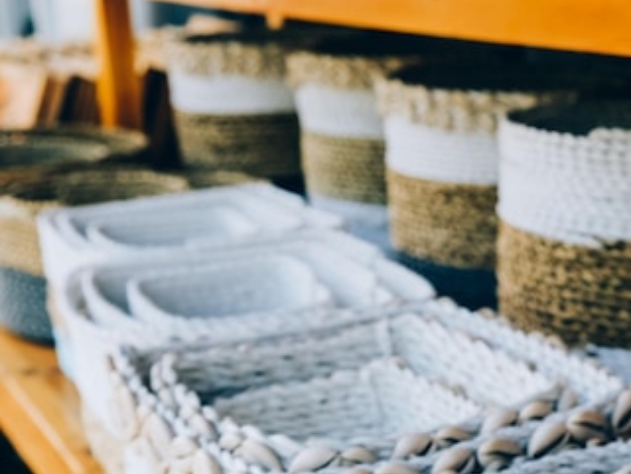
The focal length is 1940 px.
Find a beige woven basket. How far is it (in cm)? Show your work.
Location: (452, 157)
Edge pixels: (434, 283), (472, 62)
Span in pixels = sqrt((472 - 434)^2 + (283 - 62)^2) = 224 px
True span ≈ 22.8 cm
Depth = focal length * true span / span in pixels = 1940 * 22.8 / 224 = 197.5 cm
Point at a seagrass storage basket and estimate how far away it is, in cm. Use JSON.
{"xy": [322, 453], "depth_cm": 143.4}
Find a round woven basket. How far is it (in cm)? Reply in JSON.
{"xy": [604, 208], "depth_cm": 169.4}
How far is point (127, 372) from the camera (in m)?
1.59
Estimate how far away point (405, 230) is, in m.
2.04
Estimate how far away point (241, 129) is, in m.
2.50
